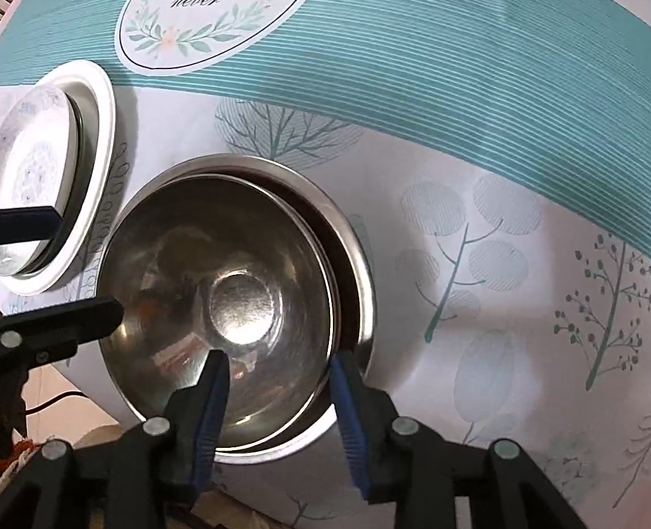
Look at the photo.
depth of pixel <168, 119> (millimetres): 217
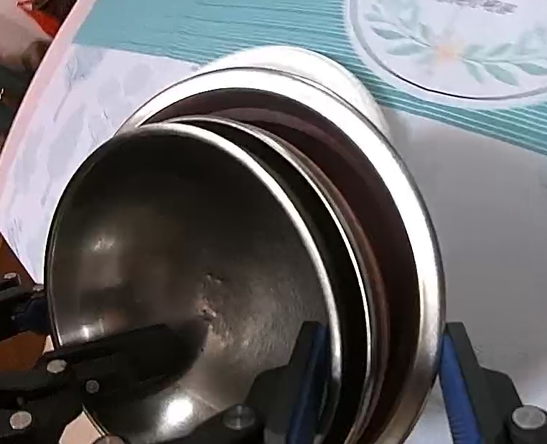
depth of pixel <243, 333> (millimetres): 145
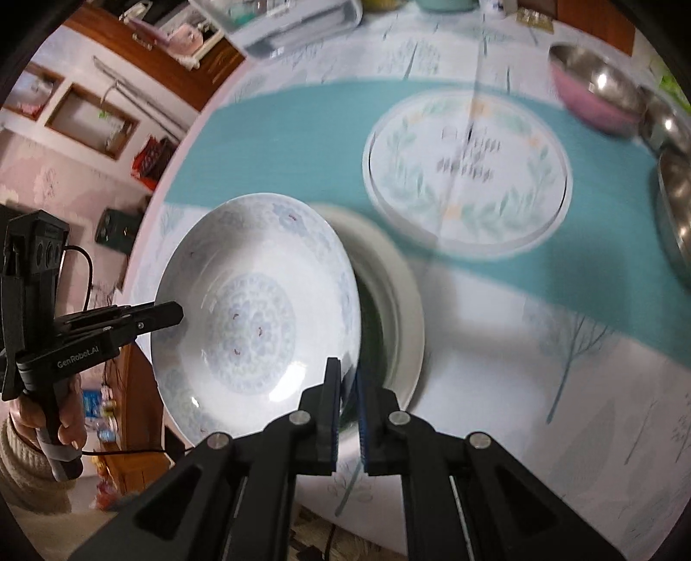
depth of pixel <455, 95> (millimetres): 206
